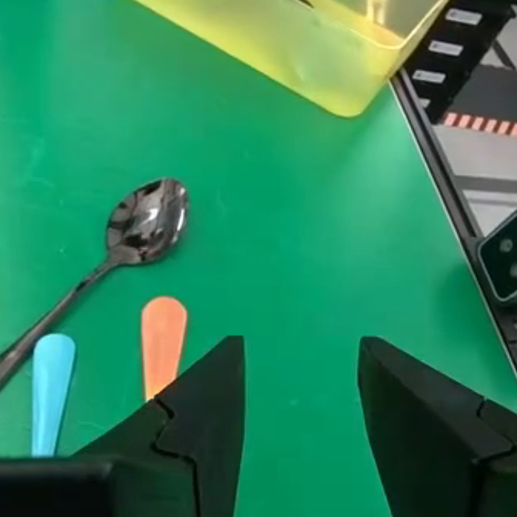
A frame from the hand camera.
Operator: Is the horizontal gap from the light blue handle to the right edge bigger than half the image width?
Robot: Yes.
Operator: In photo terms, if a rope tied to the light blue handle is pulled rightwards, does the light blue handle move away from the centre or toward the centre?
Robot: Toward the centre.
